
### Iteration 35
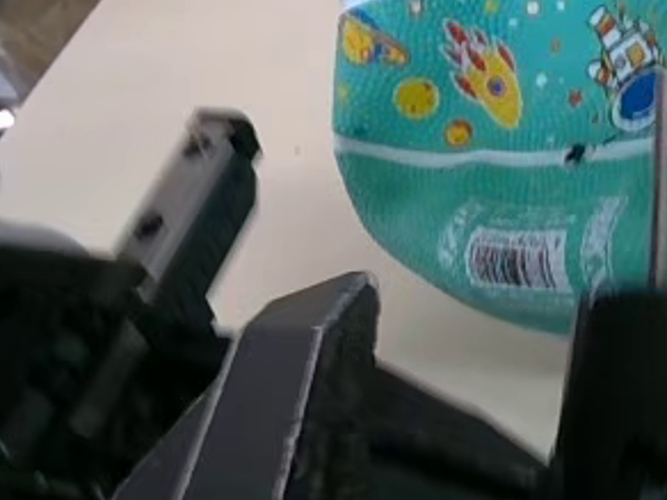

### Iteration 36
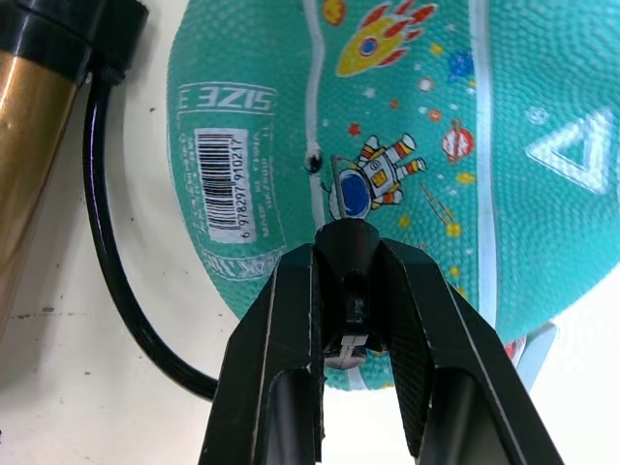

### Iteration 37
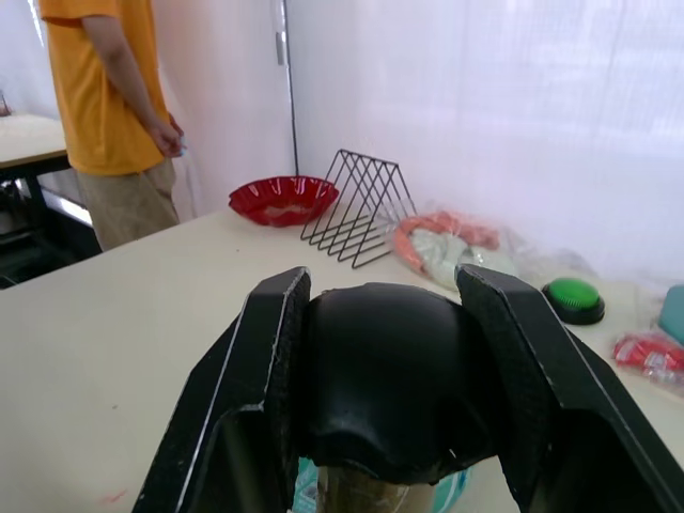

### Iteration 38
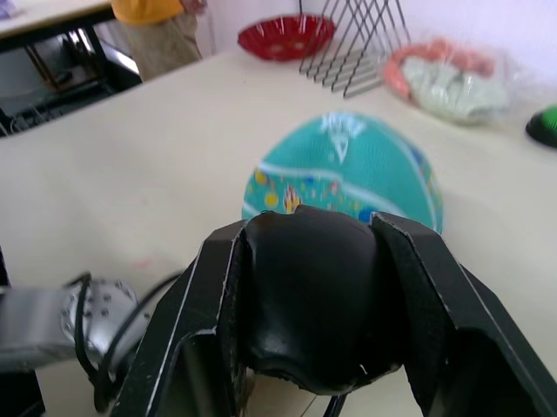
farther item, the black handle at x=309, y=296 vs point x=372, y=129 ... Point x=372, y=129
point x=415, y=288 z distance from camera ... 0.07 meters
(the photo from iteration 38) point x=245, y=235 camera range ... 0.08 meters
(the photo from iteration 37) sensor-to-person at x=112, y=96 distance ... 1.04 meters
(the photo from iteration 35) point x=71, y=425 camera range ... 0.15 meters
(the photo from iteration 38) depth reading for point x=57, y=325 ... 0.26 meters
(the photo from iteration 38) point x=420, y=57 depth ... 0.57 meters
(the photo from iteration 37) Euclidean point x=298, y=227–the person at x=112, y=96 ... 0.62 meters
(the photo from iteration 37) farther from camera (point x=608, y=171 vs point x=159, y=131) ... Point x=159, y=131
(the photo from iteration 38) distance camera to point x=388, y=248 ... 0.08 meters
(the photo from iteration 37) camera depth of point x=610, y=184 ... 0.68 meters
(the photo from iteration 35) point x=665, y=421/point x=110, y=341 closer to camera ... Point x=665, y=421
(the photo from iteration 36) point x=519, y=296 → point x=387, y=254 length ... 0.06 meters
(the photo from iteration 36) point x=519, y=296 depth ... 0.11 meters
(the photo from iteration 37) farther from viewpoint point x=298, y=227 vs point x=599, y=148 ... Point x=298, y=227
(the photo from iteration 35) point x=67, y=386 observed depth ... 0.15 meters
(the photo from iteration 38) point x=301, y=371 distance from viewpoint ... 0.06 meters
